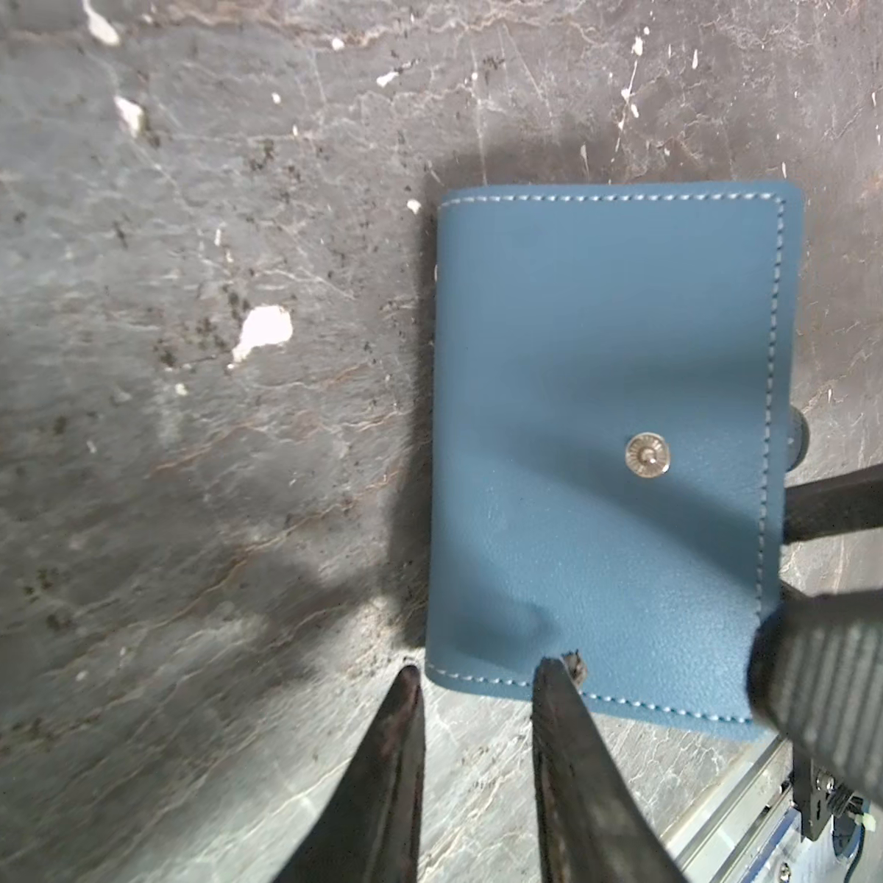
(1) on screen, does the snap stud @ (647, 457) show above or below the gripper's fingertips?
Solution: Above.
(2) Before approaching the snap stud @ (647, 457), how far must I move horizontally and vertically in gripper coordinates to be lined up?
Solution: 3.5 cm to the right / 3.6 cm up.
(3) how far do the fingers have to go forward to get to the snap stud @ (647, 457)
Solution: Approx. 2.5 cm.
